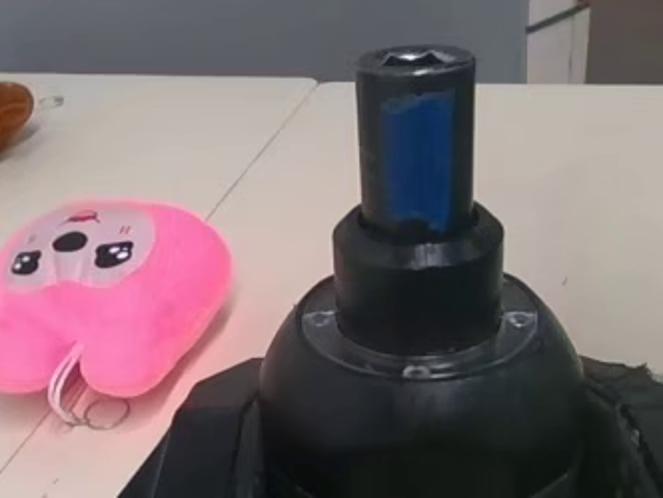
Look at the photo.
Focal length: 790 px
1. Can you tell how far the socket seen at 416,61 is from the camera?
7.0 cm from the camera.
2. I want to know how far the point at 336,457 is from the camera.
Depth: 7.2 cm.
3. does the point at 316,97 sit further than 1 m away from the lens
no
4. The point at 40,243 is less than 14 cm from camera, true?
no
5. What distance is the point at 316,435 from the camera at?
The camera is 7.3 cm from the point at 316,435.
